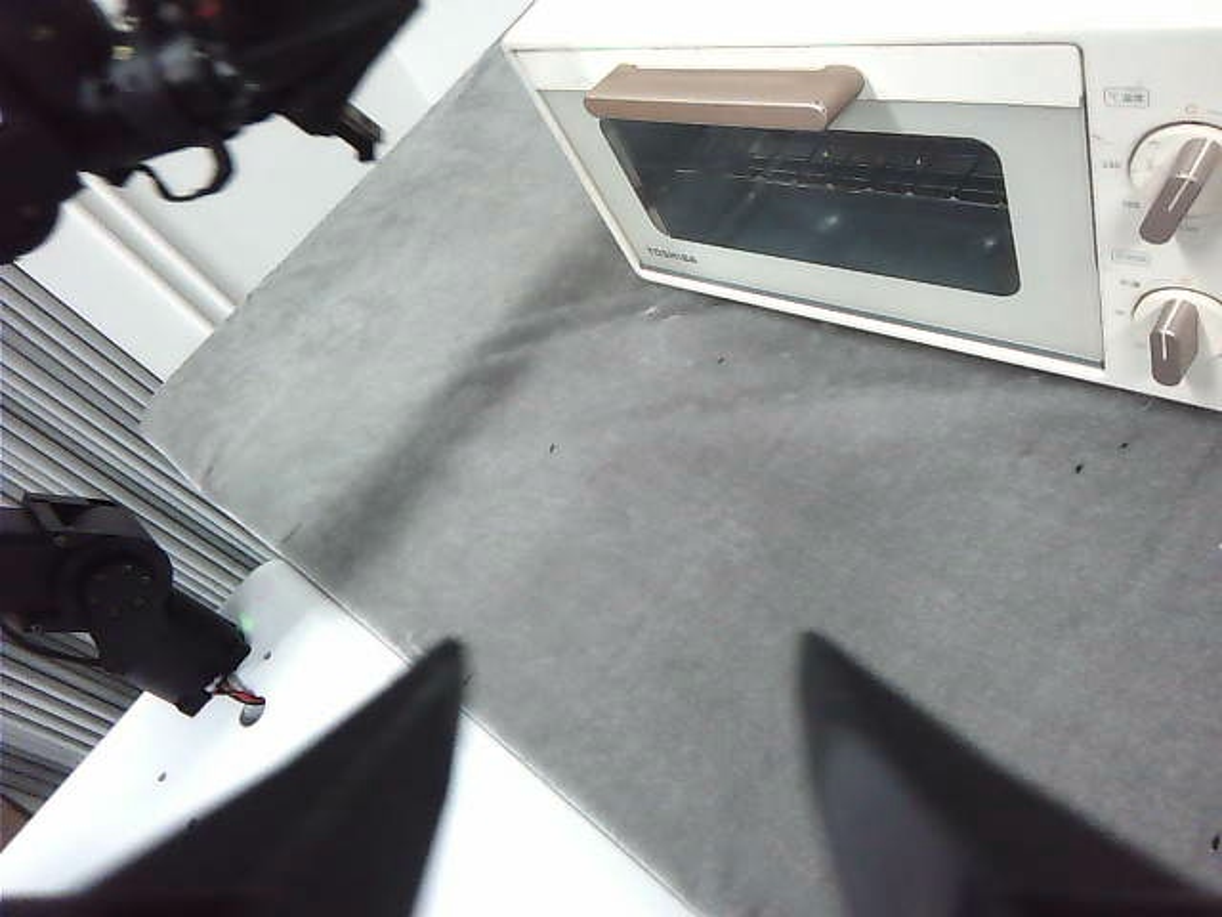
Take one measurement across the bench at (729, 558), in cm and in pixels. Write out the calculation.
Actual span ≈ 30.1 cm
Edges: (599, 818), (845, 330)
Span in the image = √((845 - 599)² + (818 - 330)²) = 546 px
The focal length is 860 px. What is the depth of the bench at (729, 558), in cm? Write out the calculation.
Distance = focal length × actual span / span in the image = 860 × 30.1 / 546 = 47.4 cm
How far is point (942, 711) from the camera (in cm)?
36.6
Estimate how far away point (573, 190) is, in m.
0.728
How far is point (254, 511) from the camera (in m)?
0.658
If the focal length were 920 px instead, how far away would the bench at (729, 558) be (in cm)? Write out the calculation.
Distance = focal length × actual span / span in the image = 920 × 30.1 / 546 = 50.7 cm
